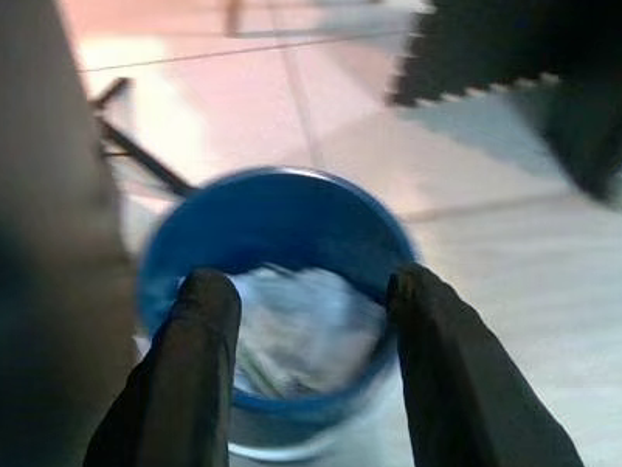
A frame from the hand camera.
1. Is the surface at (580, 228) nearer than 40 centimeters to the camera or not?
No.
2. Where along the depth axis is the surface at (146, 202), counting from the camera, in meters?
1.029 meters.
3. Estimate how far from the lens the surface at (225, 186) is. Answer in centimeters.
72.5 centimeters.
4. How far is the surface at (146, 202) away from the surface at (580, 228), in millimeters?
689 millimeters.
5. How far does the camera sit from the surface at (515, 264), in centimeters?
97.2 centimeters.
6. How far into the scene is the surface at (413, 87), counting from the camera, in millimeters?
1130 millimeters.
